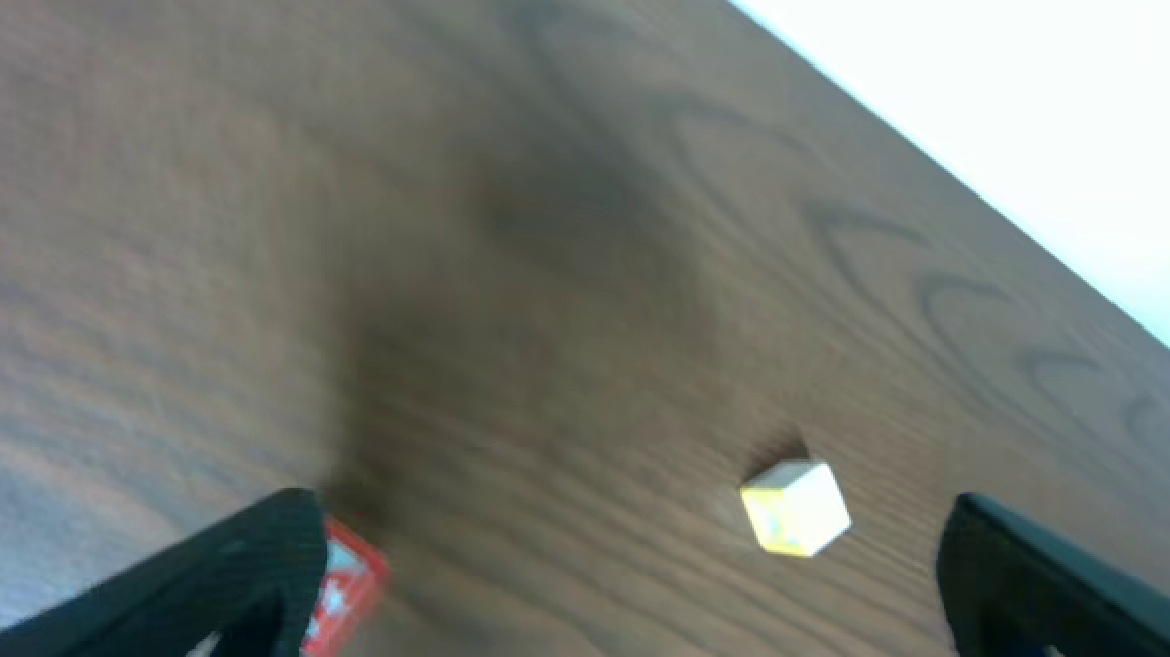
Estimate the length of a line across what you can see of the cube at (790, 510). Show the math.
Physical size ≈ 4.2 cm
Opposite edges: (752, 525), (839, 492)
Size in pixels = sqrt((839 - 752)^2 + (525 - 492)^2) = 93 px
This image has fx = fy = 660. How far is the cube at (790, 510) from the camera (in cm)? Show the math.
Depth = focal length * physical size / size in pixels = 660 * 4.2 / 93 = 29.8 cm
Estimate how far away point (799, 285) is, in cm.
35.8
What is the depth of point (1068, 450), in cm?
45.4
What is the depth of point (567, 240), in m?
0.291
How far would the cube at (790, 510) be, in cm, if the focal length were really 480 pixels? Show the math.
Depth = focal length * physical size / size in pixels = 480 * 4.2 / 93 = 21.7 cm
